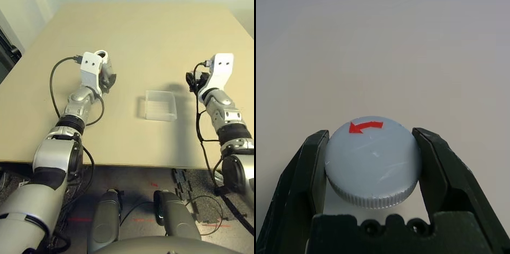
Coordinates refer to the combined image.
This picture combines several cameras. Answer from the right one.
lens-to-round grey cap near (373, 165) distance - 10.0 cm
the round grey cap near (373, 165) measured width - 4.6 cm
